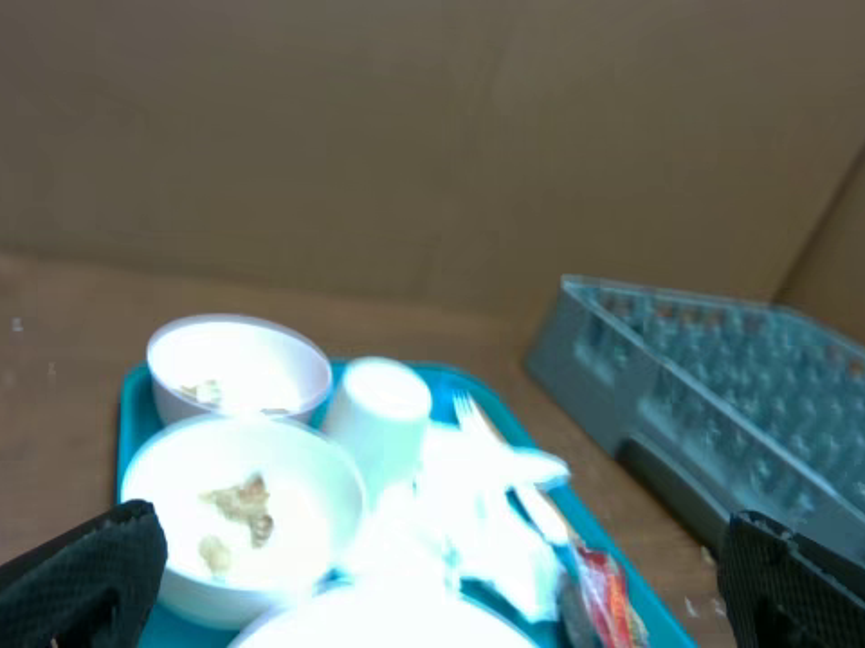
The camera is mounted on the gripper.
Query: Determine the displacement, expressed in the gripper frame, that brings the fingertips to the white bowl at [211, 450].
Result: Left 12.9 cm, then down 13.5 cm, then forward 19.2 cm
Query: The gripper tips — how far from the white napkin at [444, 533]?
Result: Approx. 27.7 cm
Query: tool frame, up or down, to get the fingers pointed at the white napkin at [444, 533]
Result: Down
